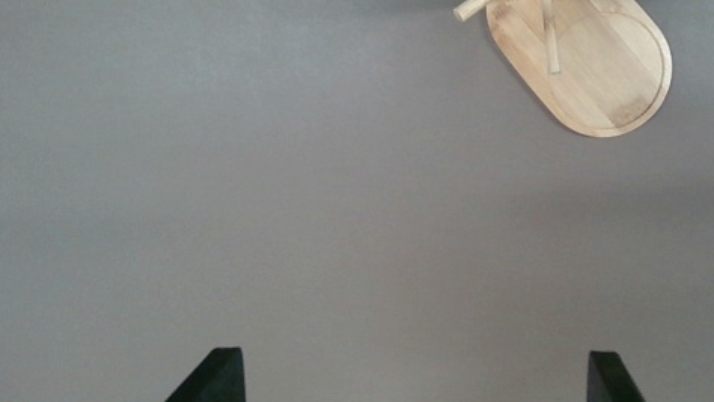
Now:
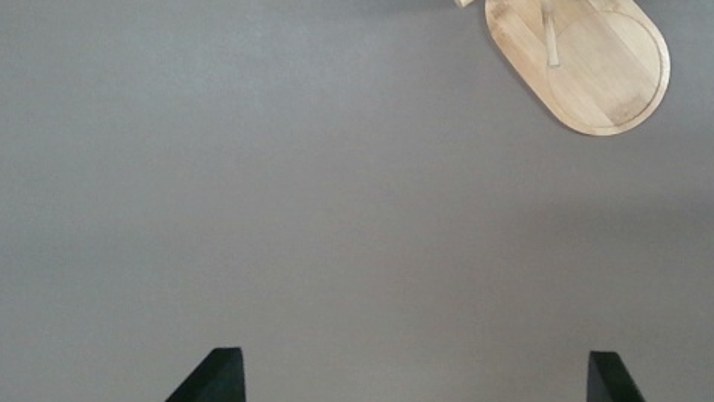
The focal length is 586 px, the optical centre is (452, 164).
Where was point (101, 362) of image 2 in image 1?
[105, 358]
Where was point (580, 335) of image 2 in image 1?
[580, 333]
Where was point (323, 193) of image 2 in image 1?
[323, 193]
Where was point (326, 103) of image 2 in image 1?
[326, 103]
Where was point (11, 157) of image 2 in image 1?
[12, 156]
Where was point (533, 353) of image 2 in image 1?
[533, 351]
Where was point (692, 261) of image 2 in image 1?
[691, 261]
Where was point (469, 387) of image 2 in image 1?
[469, 384]
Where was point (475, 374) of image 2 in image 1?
[475, 371]
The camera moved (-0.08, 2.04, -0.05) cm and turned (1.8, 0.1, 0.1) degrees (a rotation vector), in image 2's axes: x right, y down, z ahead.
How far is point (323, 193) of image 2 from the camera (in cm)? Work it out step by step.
Match in image 1: (323, 193)
Lens distortion: small
Without the rotation = (323, 193) rotated by (-1.8, -0.1, -0.1) degrees = (322, 212)
Shift in y = 212 - 193 = 19 px
Pixels from centre = 212 - 164 = 48 px
Depth = (focal length × move down - pixels from centre × move ahead) / shift = (586 × 2.04 - 48 × (-0.05)) / 19 = (1195.44 - (-2.4)) / 19 = 1197.84 / 19 = 63.0 cm
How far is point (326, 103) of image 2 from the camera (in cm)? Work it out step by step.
Match in image 1: (326, 103)
Lens distortion: small
Without the rotation = (326, 103) rotated by (-1.8, -0.1, -0.1) degrees = (325, 122)
Shift in y = 122 - 103 = 19 px
Pixels from centre = 122 - 164 = -42 px
Depth = (focal length × move down - pixels from centre × move ahead) / shift = (586 × 2.04 - (-42) × (-0.05)) / 19 = (1195.44 - 2.1) / 19 = 1193.34 / 19 = 62.8 cm
